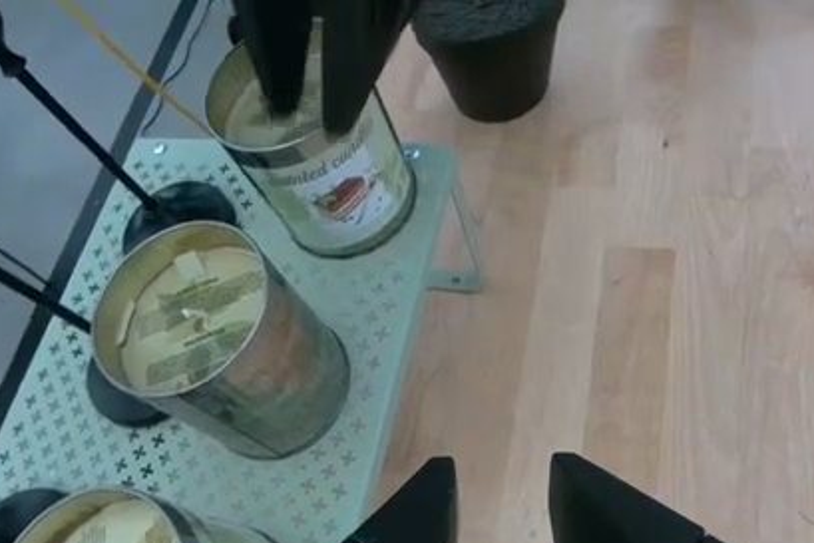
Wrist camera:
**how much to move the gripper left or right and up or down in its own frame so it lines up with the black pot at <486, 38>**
0.022m to the right; 0.115m up.

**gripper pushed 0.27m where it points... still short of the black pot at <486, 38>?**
Yes.

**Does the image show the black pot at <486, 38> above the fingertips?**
Yes.

